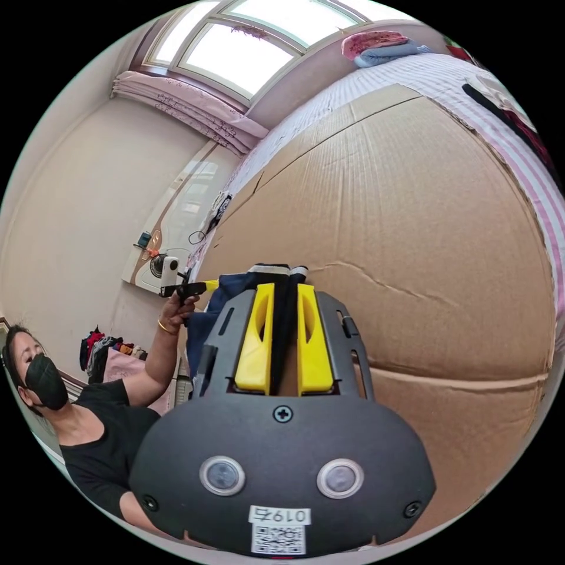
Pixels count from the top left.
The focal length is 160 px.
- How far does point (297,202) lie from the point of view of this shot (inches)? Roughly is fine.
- Roughly 14 inches from the viewpoint.
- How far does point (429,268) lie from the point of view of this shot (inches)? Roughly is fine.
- Roughly 5 inches from the viewpoint.
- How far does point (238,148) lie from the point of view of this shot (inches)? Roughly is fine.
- Roughly 73 inches from the viewpoint.
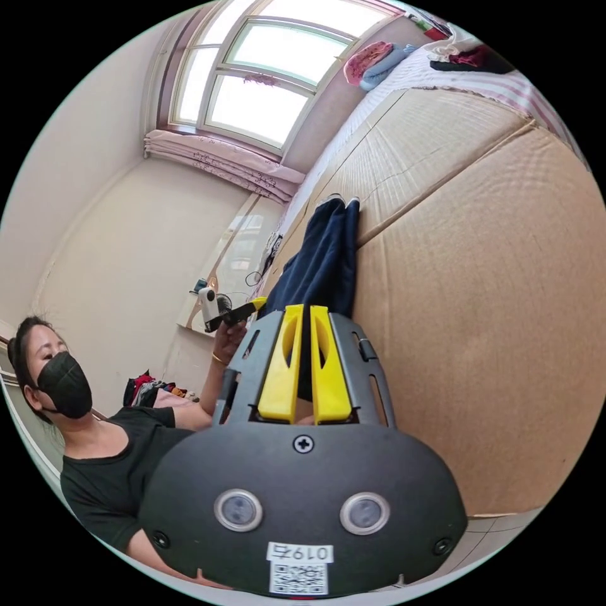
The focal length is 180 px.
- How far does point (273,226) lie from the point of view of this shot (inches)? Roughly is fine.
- Roughly 94 inches from the viewpoint.
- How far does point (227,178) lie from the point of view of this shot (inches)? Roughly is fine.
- Roughly 88 inches from the viewpoint.
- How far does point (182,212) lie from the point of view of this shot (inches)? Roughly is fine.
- Roughly 76 inches from the viewpoint.
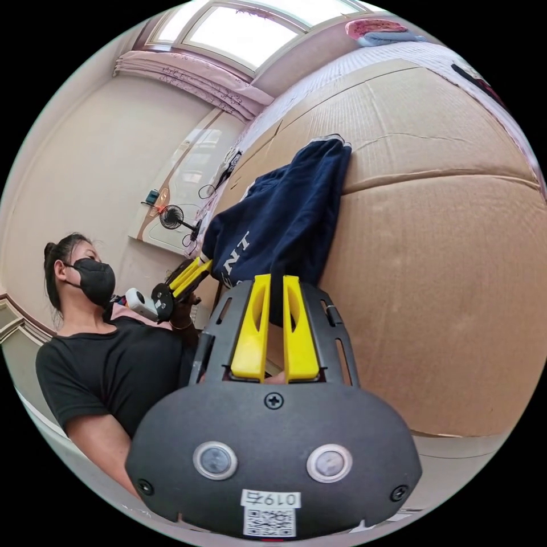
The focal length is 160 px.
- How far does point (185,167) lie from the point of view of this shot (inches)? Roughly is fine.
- Roughly 56 inches from the viewpoint.
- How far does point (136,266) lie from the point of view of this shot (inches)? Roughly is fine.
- Roughly 52 inches from the viewpoint.
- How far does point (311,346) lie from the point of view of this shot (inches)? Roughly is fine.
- Roughly 3 inches from the viewpoint.
